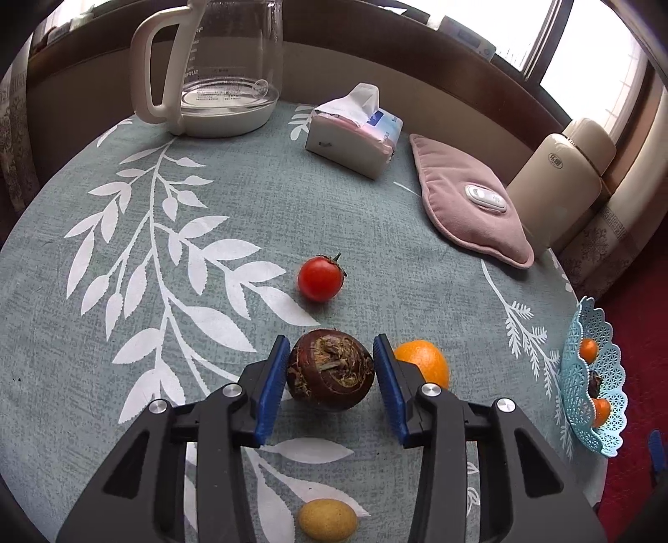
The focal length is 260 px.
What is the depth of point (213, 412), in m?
0.063
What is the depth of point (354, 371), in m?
0.108
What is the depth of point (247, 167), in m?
0.217
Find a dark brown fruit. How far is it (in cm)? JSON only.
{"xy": [330, 368], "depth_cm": 10.5}
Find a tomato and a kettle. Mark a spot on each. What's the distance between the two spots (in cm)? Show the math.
Tomato: at (321, 274), depth ~ 15.3 cm
Kettle: at (223, 78), depth ~ 23.3 cm
Offset across the image ~ 28.1 cm
Depth offset = 23.3 - 15.3 = 8.0 cm
Straight-line distance = sqrt(offset across the image**2 + depth offset**2) = sqrt(28.1**2 + 8.0**2) = 29.2 cm
